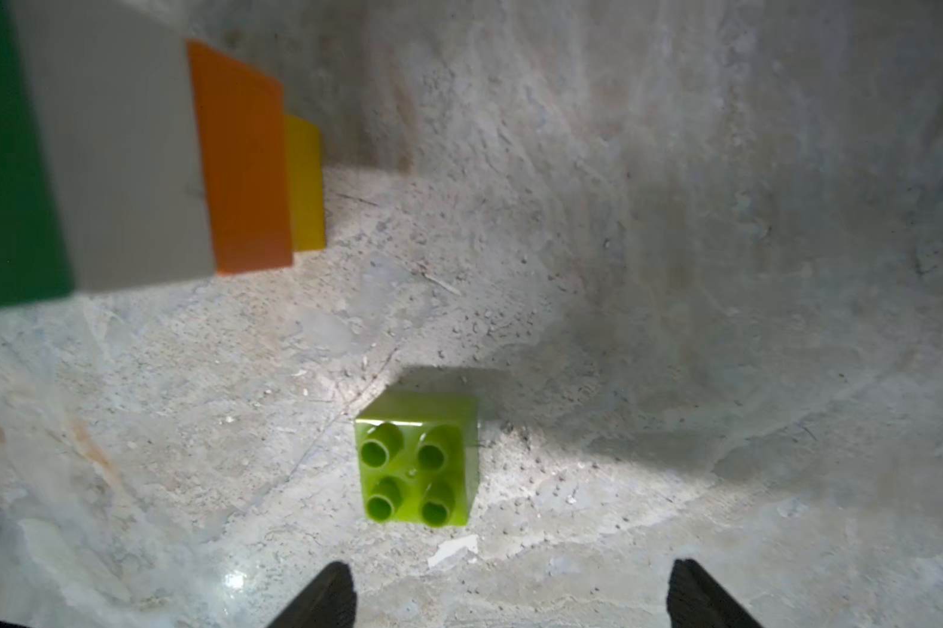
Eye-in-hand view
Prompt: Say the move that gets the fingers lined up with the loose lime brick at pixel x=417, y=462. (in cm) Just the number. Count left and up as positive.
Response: (2.5, 1.4)

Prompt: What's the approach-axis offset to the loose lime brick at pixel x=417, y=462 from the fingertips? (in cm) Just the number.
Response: 2.4

